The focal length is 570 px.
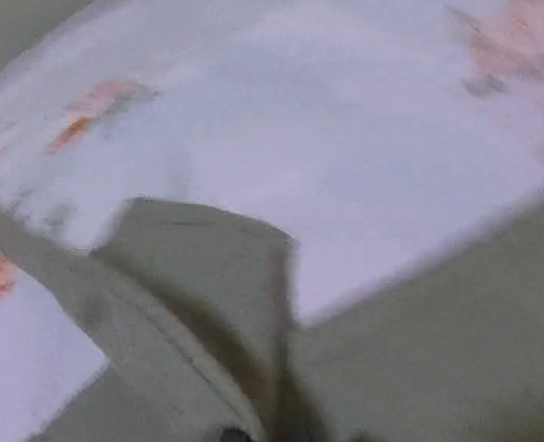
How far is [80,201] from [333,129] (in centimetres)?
20.0

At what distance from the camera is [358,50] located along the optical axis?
0.397m

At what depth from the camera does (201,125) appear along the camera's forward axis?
1.350ft

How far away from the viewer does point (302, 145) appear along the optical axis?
0.339 metres

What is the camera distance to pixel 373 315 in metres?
0.199

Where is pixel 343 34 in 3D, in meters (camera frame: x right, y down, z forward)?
(0.054, -0.144, 0.422)

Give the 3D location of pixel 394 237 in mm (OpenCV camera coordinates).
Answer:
(55, 7, 253)

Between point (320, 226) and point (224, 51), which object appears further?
point (224, 51)

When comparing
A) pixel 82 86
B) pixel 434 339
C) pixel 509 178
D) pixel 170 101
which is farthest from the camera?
pixel 82 86

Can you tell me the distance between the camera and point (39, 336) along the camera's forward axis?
321 millimetres

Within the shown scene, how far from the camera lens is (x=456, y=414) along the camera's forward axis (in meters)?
0.160

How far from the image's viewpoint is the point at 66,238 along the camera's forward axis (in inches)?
15.23

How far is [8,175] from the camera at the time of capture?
0.555 metres

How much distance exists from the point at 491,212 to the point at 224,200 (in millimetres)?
153

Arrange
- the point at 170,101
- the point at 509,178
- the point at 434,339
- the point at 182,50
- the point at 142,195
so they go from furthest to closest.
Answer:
the point at 182,50 → the point at 170,101 → the point at 142,195 → the point at 509,178 → the point at 434,339

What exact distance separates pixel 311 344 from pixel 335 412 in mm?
30

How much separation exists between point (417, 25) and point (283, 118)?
0.121 meters

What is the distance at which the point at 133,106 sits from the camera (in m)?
0.501

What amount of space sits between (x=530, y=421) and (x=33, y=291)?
1.044 feet

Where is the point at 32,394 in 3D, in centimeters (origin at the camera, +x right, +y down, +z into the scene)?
(-13.3, 9.2, 28.6)

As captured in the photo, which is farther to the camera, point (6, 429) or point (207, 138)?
point (207, 138)

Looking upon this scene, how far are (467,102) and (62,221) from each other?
0.953 ft

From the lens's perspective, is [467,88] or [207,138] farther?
[207,138]
